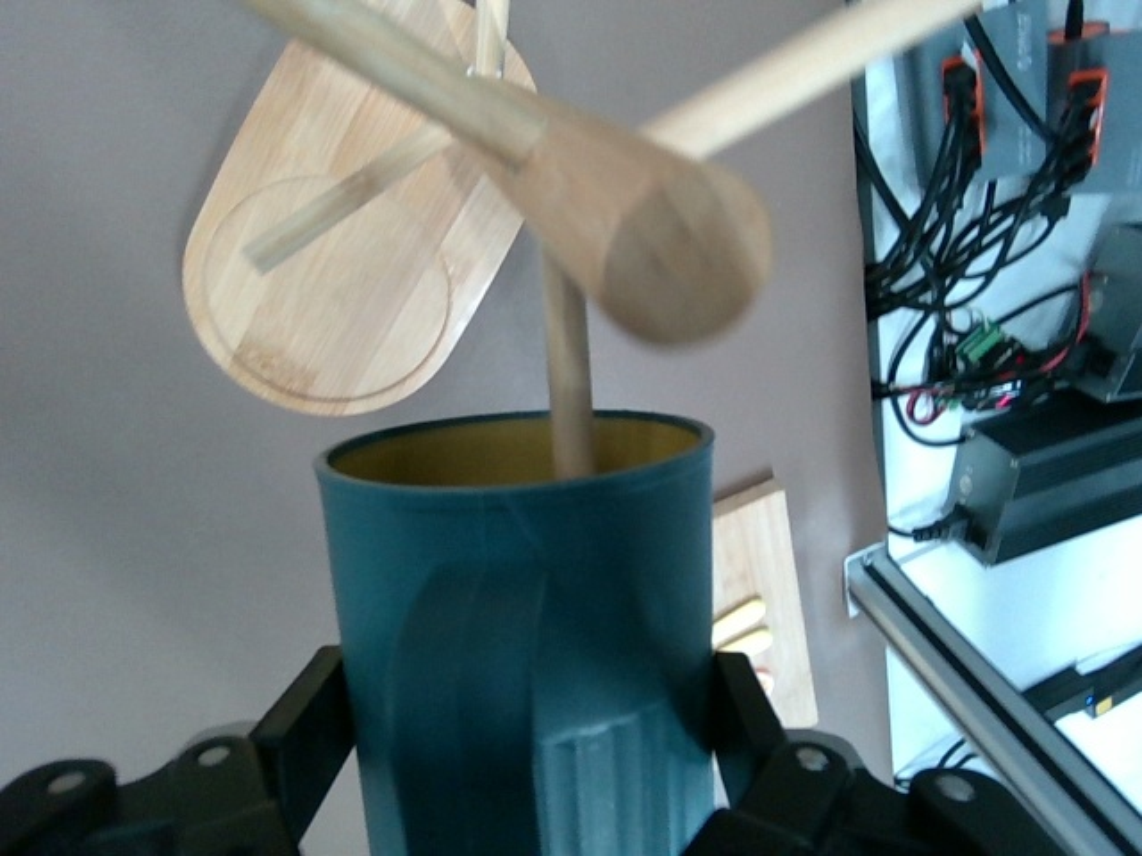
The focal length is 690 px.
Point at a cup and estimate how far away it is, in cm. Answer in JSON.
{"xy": [516, 589], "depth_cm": 9.9}
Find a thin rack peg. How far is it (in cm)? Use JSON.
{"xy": [566, 384], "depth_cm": 12.5}
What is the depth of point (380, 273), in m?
0.35
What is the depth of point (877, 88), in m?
0.40
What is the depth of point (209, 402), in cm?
37.2
